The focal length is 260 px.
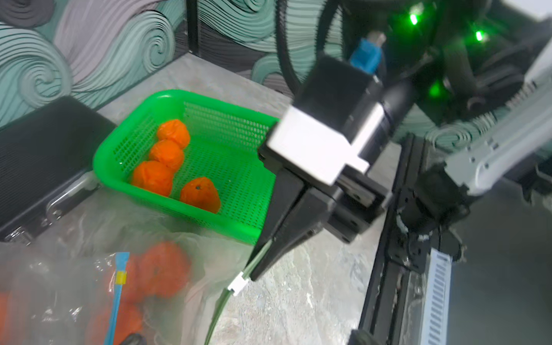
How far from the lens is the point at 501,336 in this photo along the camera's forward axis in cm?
44.7

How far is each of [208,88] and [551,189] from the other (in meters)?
0.877

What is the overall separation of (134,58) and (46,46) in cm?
21.8

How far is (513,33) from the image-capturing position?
0.215 metres

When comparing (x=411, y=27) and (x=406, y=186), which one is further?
(x=406, y=186)

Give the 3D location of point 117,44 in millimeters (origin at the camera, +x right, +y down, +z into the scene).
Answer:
(-395, -296, 619)

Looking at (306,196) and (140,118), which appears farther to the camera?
(140,118)

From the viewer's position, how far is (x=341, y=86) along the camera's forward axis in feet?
0.368

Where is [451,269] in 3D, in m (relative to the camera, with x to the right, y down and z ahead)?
(0.324, 0.172, 0.510)

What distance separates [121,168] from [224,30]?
0.545m

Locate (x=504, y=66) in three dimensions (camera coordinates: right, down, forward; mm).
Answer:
(164, -71, 214)

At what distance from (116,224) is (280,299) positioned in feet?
1.019

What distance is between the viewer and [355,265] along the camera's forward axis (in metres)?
0.477

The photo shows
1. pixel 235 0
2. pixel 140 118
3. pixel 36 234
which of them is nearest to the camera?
pixel 36 234

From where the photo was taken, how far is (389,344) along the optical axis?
406 mm

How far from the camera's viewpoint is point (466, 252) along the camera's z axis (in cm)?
54.0

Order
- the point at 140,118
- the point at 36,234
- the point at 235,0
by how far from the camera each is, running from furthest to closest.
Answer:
the point at 235,0
the point at 140,118
the point at 36,234

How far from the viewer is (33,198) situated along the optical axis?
369 millimetres

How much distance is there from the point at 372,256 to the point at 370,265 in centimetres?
1.9

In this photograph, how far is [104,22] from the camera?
573 mm

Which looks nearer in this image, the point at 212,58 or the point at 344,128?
the point at 344,128

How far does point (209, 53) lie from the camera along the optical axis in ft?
2.808

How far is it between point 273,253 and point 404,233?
1.413 feet
